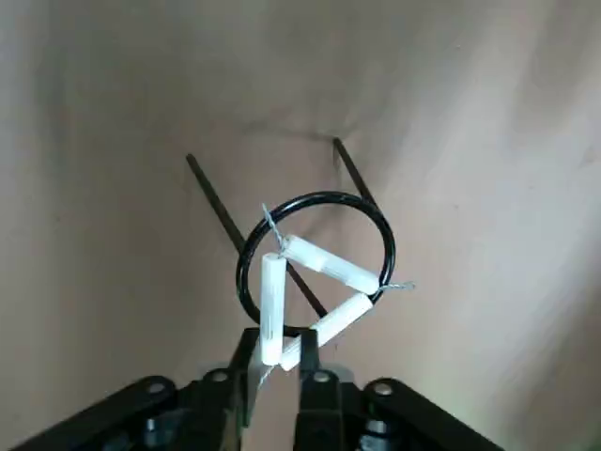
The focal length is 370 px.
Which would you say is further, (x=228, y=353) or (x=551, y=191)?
(x=551, y=191)

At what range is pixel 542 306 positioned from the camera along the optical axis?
45.5 cm

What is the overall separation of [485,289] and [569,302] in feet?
0.506

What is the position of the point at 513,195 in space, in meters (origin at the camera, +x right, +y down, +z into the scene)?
(0.210, -0.035, 0.360)

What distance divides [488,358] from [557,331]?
109 mm

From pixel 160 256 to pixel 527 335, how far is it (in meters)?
0.464

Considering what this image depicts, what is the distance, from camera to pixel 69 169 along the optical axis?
9.38 inches

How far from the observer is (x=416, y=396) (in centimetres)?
10.0

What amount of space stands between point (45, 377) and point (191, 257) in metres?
0.160

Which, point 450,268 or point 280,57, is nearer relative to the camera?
point 280,57

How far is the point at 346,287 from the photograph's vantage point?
0.349m

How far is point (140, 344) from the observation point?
1.023 ft

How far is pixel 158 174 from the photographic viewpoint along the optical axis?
25.5cm

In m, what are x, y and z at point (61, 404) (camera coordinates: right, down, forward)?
(-0.210, 0.152, 0.315)

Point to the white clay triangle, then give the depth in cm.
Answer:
(315, 283), 33.6 cm

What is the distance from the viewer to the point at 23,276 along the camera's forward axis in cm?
25.9

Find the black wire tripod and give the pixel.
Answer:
[319, 209]

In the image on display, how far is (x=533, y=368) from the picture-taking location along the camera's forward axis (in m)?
0.515

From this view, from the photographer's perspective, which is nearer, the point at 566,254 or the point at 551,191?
the point at 551,191
